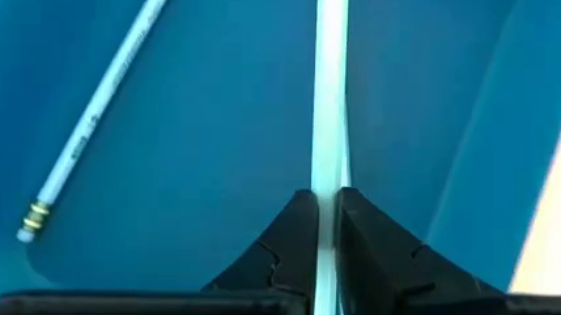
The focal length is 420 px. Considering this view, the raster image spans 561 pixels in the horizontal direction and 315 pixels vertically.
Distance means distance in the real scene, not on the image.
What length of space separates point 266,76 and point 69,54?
0.285 ft

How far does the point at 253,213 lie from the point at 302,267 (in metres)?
0.125

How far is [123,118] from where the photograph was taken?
0.200 meters

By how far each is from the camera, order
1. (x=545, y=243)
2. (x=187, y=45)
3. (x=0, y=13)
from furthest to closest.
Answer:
(x=187, y=45) → (x=545, y=243) → (x=0, y=13)

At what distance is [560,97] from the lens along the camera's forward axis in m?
0.128

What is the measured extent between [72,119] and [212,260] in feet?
0.303

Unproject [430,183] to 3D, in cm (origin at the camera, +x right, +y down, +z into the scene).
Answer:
(6.6, 1.1, 18.5)

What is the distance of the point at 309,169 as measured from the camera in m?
0.191

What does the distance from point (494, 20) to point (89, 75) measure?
192 mm

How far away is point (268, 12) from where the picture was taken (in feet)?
0.665

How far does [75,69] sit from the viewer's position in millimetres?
190

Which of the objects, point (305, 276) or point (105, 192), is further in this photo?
point (105, 192)

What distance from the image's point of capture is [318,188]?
10.3 cm

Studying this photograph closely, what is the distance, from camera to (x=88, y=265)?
0.190 metres

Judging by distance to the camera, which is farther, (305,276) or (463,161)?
(463,161)

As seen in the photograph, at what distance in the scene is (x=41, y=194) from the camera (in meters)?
0.195

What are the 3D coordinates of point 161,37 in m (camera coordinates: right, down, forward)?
(-0.058, -0.059, 0.205)
